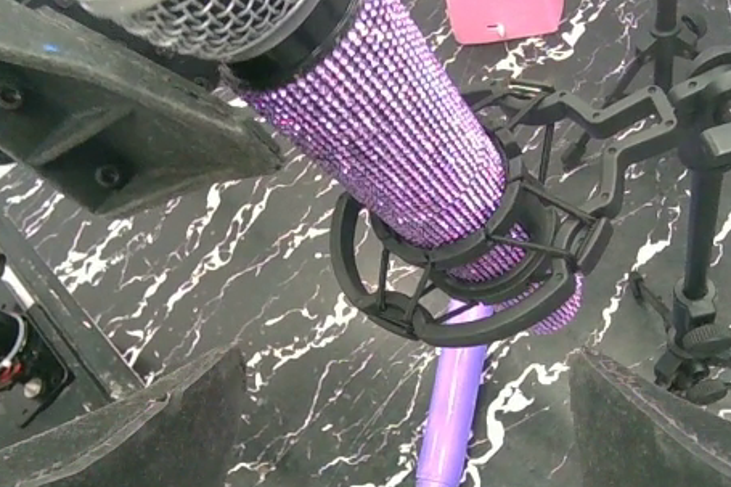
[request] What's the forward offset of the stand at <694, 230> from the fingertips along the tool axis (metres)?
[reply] Looks like 0.088 metres.
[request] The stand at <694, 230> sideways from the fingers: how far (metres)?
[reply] 0.110 metres right, approximately.
